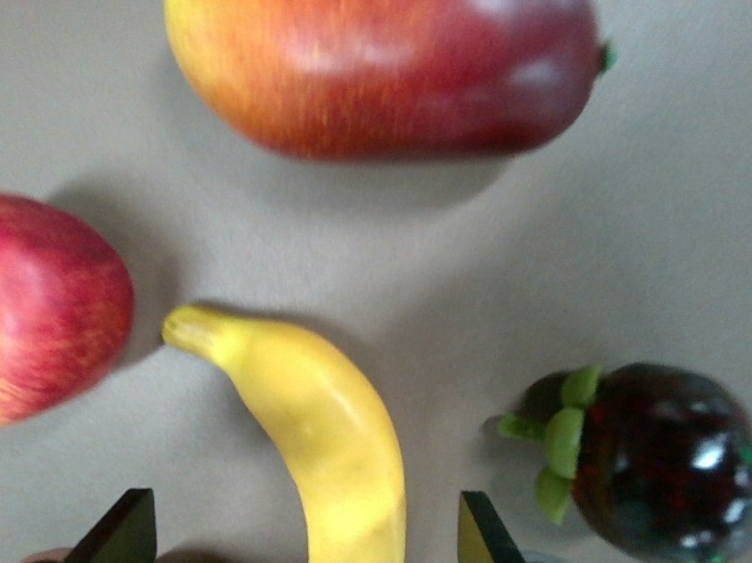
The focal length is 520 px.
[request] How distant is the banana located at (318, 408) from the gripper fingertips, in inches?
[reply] 1.4
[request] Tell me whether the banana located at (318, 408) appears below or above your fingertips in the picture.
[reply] above
